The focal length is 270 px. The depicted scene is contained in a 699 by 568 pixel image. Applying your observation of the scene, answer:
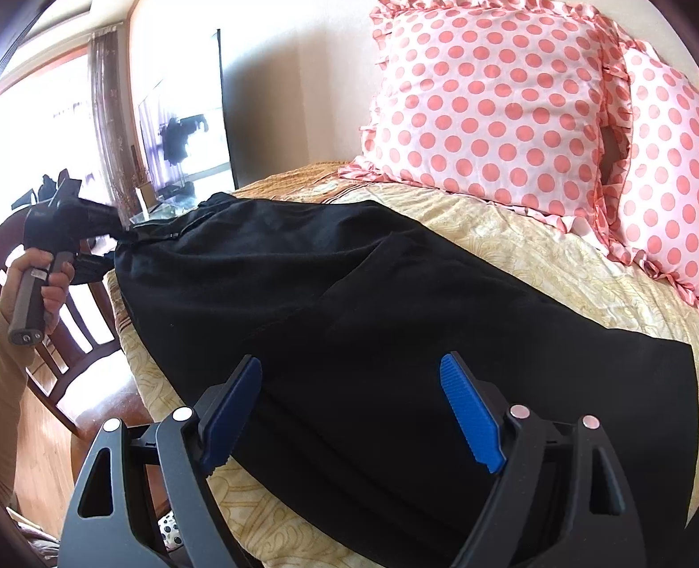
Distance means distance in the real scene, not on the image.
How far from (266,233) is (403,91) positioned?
36.8 centimetres

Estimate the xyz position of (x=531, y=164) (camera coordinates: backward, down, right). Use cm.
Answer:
(-31.1, -17.5, 26.6)

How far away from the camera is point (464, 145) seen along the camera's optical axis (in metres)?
0.365

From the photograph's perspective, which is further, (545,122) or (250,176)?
(250,176)

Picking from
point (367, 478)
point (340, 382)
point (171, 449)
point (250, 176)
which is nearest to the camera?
point (171, 449)

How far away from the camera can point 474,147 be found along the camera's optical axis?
0.356 meters

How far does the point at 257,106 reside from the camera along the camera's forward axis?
0.781 m

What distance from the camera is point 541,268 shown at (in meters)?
0.234

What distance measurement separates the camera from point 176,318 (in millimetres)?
180

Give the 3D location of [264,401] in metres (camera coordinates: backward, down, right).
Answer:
(-0.133, 0.063, -0.046)

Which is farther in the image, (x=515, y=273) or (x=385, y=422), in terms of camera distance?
(x=515, y=273)

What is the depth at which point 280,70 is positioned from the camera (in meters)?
0.650

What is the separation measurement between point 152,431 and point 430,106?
0.510 metres

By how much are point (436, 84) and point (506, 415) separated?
1.593 feet

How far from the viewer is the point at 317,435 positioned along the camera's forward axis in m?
0.118

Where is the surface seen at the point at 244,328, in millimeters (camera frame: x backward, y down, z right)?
(-175, 30, -71)

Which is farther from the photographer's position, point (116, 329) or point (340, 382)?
point (116, 329)

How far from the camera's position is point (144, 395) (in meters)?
0.135

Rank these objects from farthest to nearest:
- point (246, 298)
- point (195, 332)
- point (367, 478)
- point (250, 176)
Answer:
point (250, 176), point (246, 298), point (195, 332), point (367, 478)

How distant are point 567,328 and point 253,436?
0.213 meters

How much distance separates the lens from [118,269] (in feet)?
0.803

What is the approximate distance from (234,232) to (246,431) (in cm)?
23.8

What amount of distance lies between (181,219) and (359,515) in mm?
405
